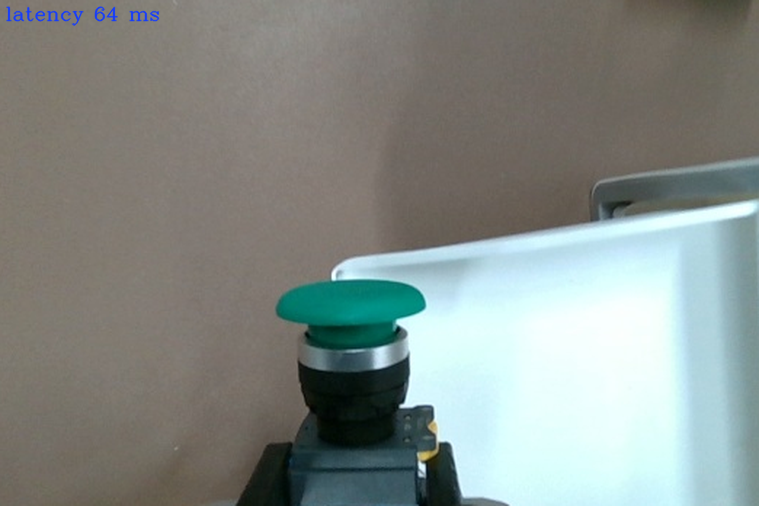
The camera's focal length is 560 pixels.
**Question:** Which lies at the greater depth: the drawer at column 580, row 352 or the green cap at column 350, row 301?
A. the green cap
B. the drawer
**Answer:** B.

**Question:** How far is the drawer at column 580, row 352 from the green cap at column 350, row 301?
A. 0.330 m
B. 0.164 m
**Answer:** B.

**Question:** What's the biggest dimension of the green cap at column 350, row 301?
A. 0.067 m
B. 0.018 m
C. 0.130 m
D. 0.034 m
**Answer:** D.

